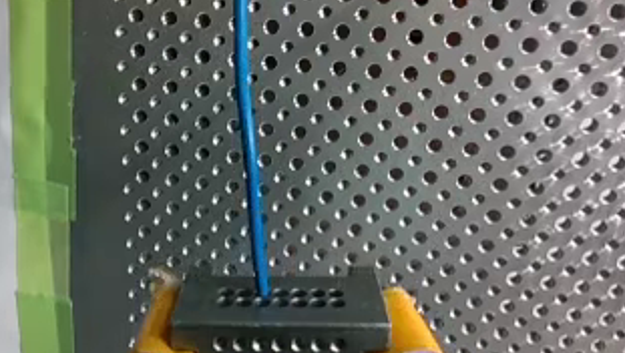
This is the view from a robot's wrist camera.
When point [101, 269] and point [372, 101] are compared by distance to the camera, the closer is point [372, 101].
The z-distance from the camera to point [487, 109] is 351 millimetres.
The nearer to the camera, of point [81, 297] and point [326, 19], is point [326, 19].
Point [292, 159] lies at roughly 373 millimetres from the camera.
